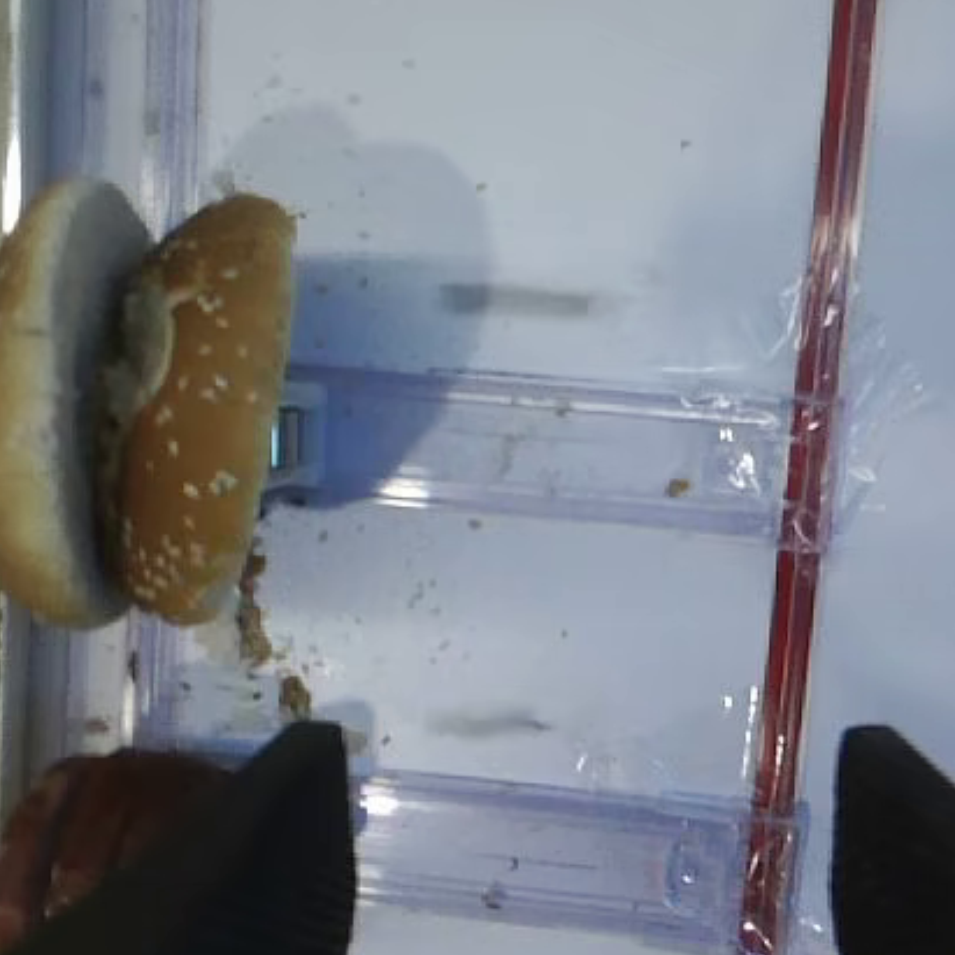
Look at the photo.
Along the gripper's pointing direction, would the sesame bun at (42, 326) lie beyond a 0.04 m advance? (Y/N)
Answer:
Y.
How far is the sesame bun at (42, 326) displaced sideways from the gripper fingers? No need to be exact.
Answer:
For the sesame bun at (42, 326): 4 in to the left.
